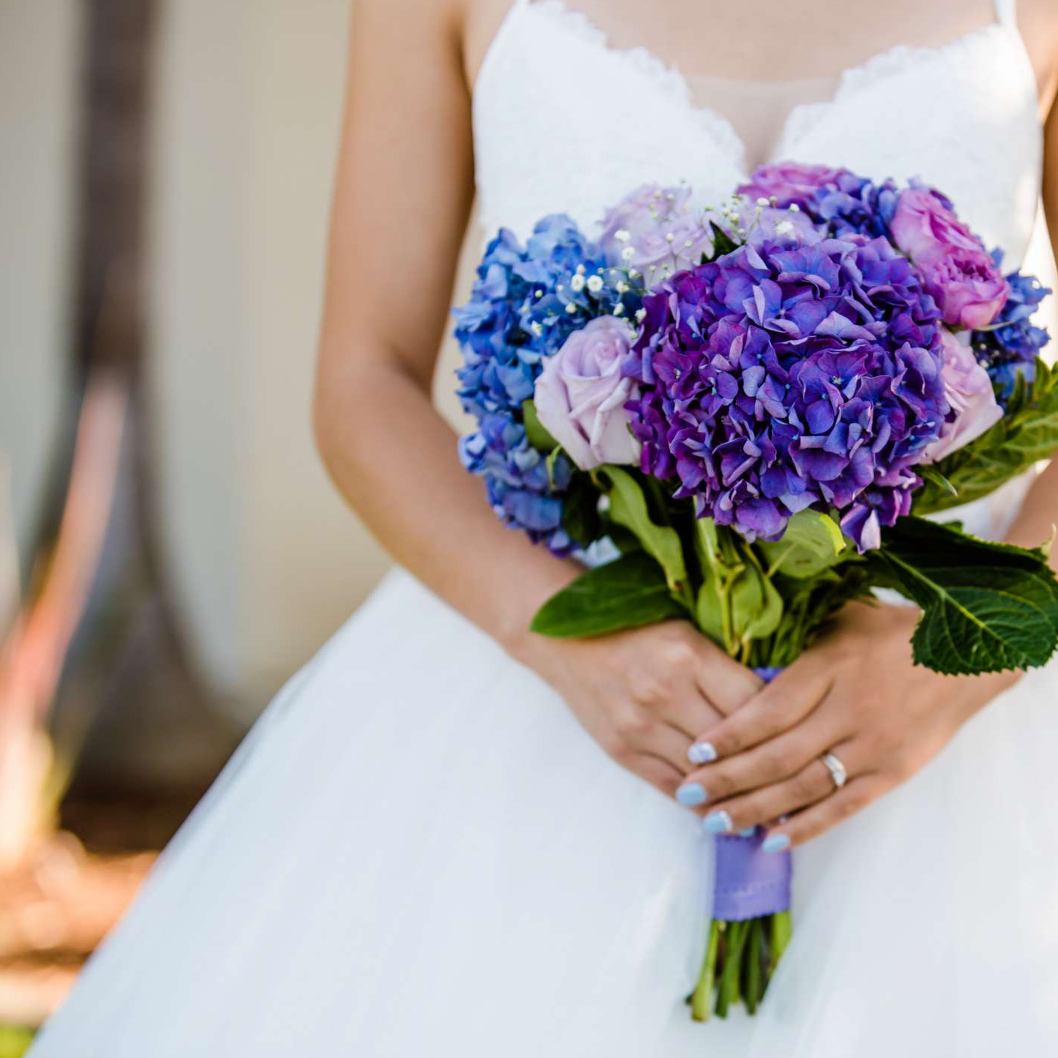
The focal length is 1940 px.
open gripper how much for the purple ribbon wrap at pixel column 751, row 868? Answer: Looks like 3.9 centimetres.
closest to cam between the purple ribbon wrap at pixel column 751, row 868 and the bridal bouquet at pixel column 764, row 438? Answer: That's the bridal bouquet.
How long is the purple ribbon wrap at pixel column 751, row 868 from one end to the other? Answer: 12.5 centimetres, roughly.
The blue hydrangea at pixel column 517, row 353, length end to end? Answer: 14.2 centimetres.
